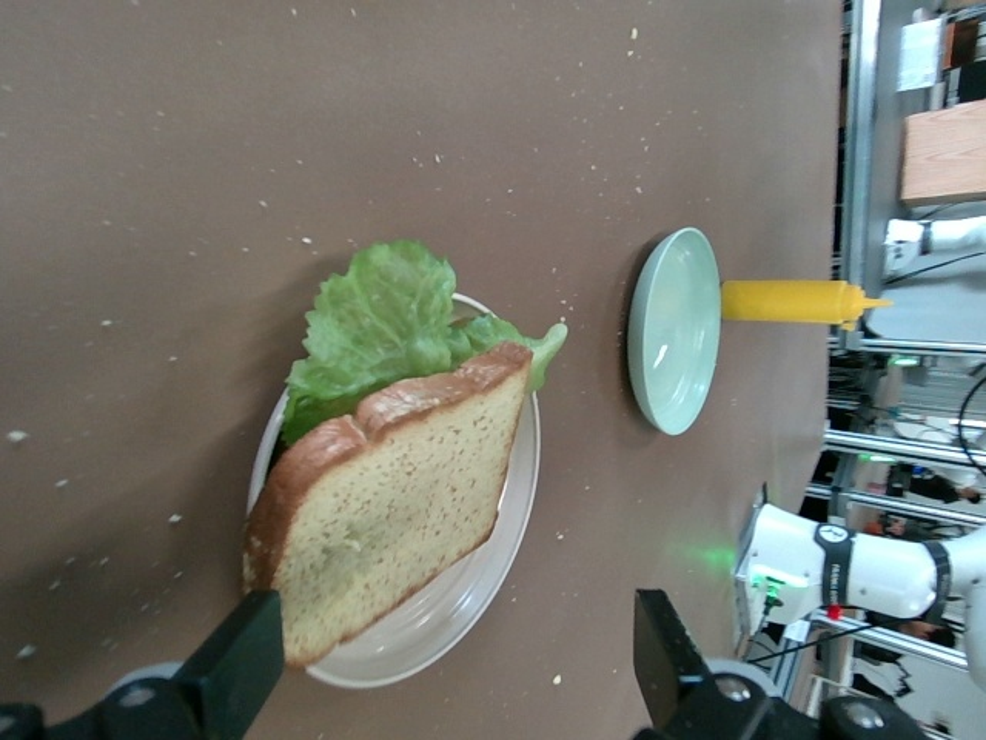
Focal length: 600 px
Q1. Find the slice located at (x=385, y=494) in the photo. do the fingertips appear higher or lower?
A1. Lower.

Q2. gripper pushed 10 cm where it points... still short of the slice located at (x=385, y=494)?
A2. No.

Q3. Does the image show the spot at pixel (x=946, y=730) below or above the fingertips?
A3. Below.

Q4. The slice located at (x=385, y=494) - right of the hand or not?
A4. No.

